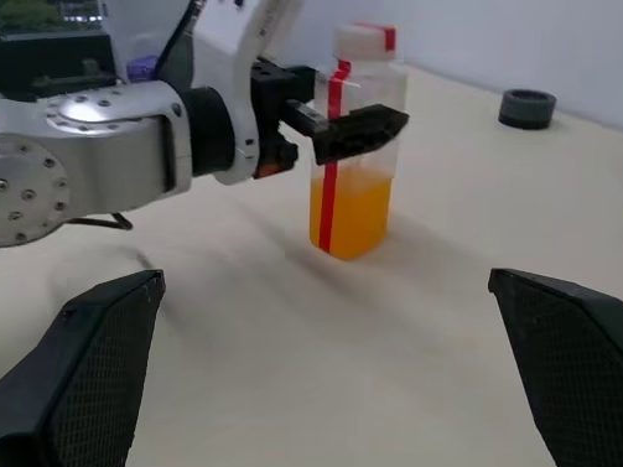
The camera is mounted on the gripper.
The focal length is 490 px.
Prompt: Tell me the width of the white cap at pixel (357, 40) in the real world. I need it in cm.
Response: roughly 2.2 cm

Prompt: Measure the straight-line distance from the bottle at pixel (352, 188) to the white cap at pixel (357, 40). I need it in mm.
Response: I get 96 mm.

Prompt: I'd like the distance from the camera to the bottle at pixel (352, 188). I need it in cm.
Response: The depth is 33.7 cm.

